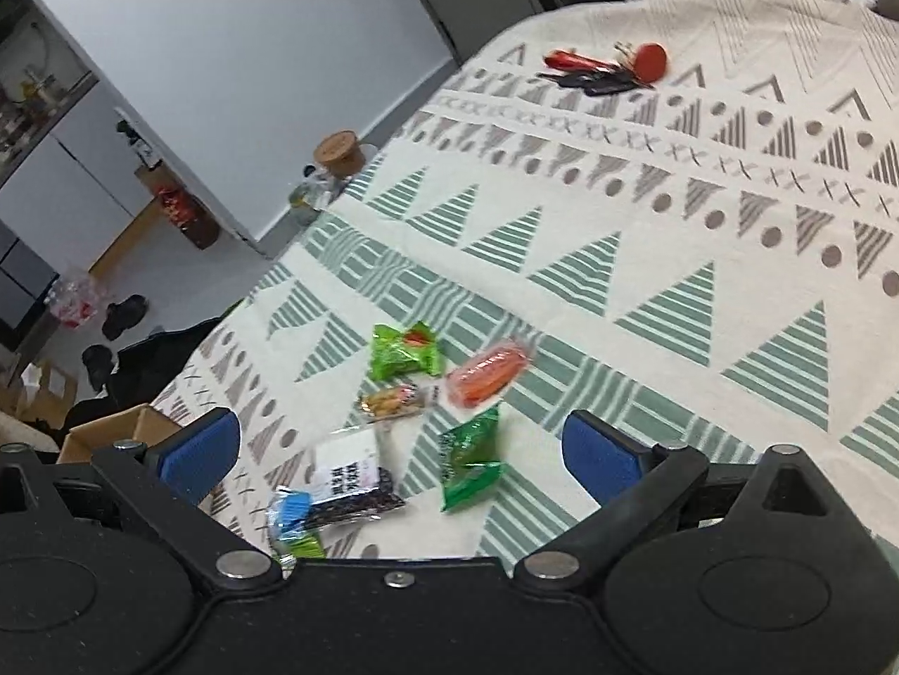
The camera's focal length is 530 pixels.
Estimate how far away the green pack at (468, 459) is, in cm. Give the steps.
True size ≈ 3.4 cm
Endpoints: (440, 461), (499, 458)
Size in the image = √((499 − 440)² + (461 − 458)²) = 59 px
Distance from the camera = focal length × true size ÷ size in the image = 530 × 3.4 ÷ 59 = 30.5 cm
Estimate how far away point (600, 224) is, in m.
0.38
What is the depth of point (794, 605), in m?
0.04
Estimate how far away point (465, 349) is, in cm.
38.3
